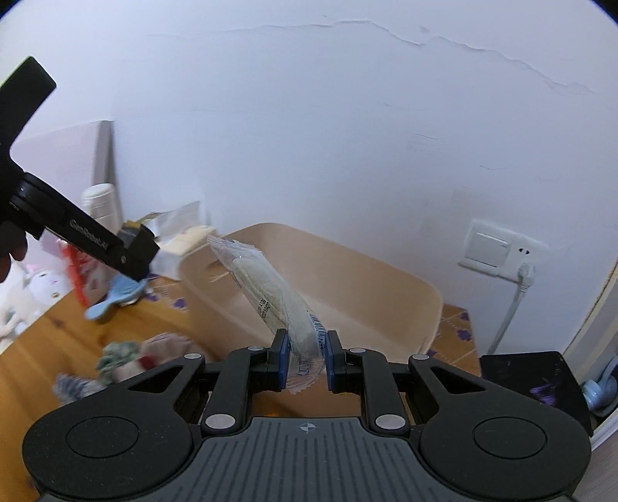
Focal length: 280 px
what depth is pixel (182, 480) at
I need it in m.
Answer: Roughly 0.037 m.
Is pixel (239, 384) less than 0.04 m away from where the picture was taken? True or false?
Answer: false
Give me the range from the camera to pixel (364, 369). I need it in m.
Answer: The camera is 0.081 m from pixel (364, 369).
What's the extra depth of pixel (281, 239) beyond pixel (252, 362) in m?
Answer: 0.359 m more distance.
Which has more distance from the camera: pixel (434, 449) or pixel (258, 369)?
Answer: Pixel (258, 369), it's more distant.
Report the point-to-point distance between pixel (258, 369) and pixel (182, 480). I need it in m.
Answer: ~0.054 m
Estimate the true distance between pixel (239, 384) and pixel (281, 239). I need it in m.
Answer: That's roughly 0.387 m.
